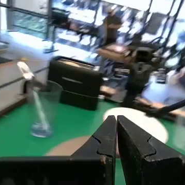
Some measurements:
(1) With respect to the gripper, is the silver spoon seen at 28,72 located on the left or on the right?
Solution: left
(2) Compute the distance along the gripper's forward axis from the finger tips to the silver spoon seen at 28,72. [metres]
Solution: 0.337 metres
